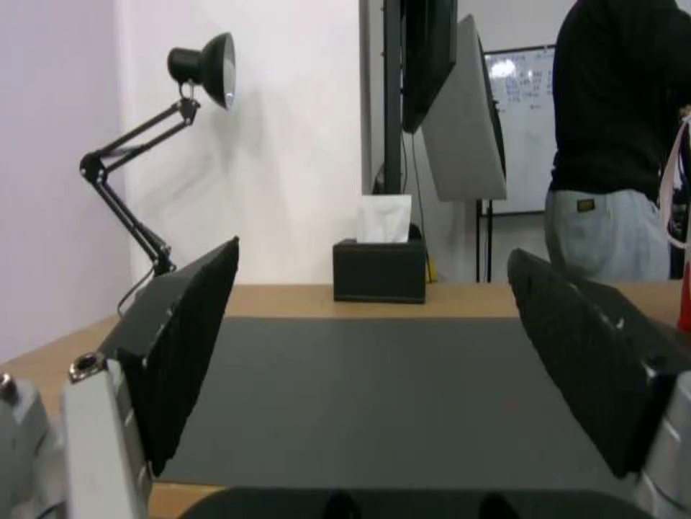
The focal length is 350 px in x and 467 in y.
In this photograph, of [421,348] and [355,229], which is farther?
[355,229]

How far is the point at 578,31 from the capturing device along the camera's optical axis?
122.7 cm

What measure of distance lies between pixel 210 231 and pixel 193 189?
99 millimetres

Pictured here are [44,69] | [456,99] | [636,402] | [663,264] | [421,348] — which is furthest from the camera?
[456,99]

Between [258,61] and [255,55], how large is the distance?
14 mm

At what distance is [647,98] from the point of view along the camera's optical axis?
1.15m

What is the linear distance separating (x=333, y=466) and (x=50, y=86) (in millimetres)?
977

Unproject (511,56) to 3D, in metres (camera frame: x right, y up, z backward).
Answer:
(1.237, 1.143, -2.569)

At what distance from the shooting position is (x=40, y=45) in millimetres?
798

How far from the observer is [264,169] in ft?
3.11

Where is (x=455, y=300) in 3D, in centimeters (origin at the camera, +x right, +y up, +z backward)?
(24.0, -6.1, -75.8)

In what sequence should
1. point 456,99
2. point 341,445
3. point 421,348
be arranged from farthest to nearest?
point 456,99 > point 421,348 > point 341,445

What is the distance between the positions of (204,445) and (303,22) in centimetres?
82.0

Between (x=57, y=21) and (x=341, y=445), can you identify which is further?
(x=57, y=21)

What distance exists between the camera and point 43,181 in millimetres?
841

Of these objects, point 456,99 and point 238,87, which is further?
point 456,99

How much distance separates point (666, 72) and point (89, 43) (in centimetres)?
165.6

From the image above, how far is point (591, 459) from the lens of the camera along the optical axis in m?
0.30

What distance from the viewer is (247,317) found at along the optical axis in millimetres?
681

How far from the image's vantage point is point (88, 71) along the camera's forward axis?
0.91m

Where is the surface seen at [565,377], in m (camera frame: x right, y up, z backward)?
(0.067, -0.026, -0.106)

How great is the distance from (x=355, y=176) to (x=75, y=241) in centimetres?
75.7

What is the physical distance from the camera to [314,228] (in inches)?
37.14
